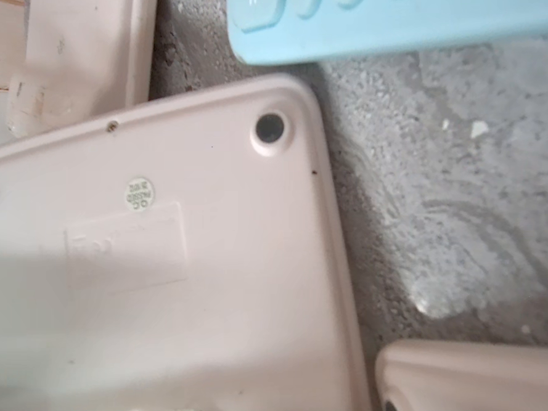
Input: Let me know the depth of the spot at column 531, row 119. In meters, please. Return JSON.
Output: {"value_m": 0.080}
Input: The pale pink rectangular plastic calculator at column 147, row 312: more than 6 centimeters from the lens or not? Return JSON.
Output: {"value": true}
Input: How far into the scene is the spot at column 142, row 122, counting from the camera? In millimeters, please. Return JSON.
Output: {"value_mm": 113}
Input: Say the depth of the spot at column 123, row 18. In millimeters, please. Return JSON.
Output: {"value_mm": 166}
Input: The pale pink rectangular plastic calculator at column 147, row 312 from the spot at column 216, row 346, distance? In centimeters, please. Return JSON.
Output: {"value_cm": 1.9}
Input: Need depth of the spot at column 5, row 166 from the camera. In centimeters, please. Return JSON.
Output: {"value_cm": 11.9}
